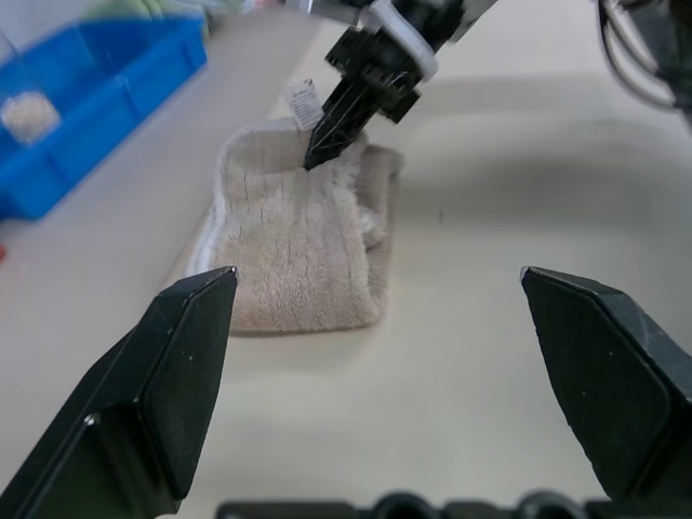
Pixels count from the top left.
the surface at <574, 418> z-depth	3.2 in
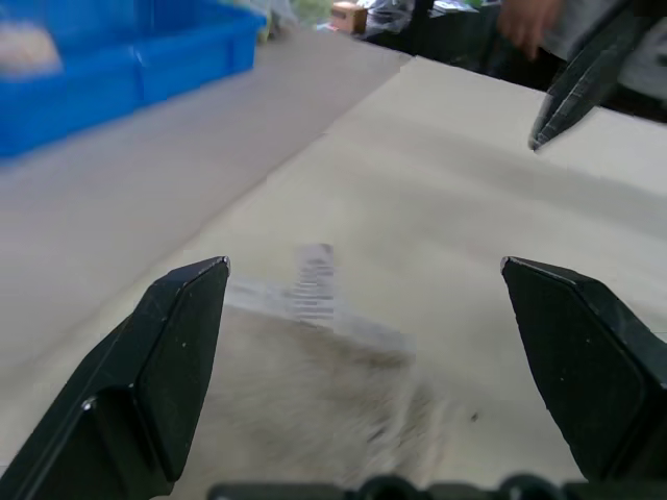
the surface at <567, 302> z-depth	3.0 in
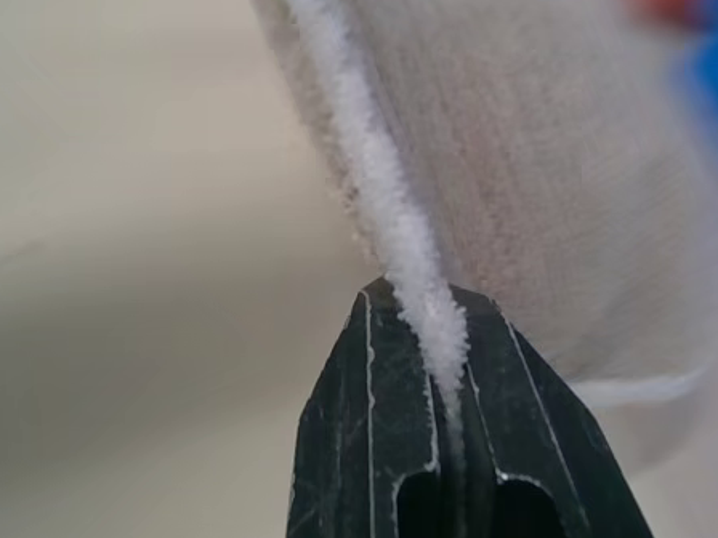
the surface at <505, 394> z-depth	2.7 in
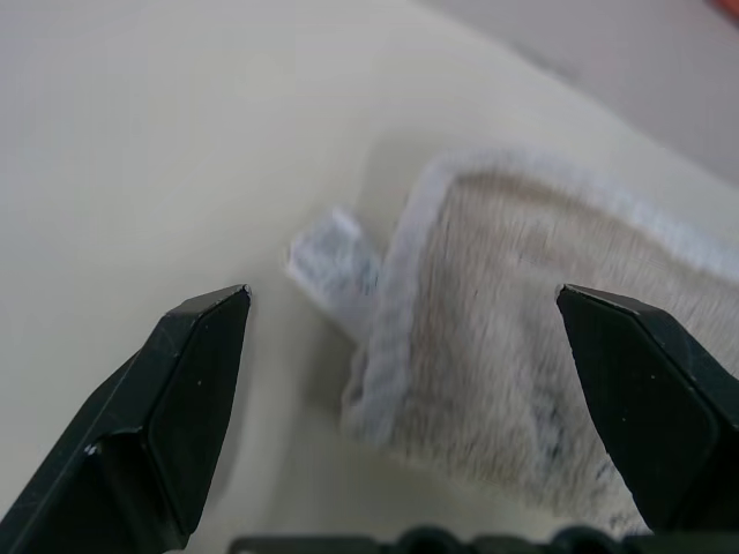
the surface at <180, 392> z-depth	2.6 in
